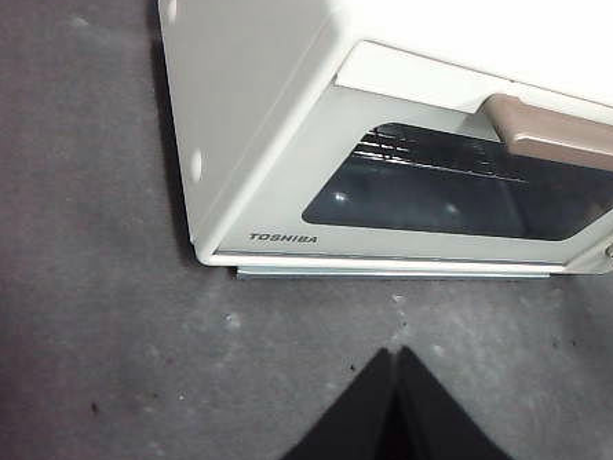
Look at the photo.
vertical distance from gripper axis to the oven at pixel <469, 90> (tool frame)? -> up by 2.7 centimeters
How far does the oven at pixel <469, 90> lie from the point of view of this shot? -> 27.1 centimeters
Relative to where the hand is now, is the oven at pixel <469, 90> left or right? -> right
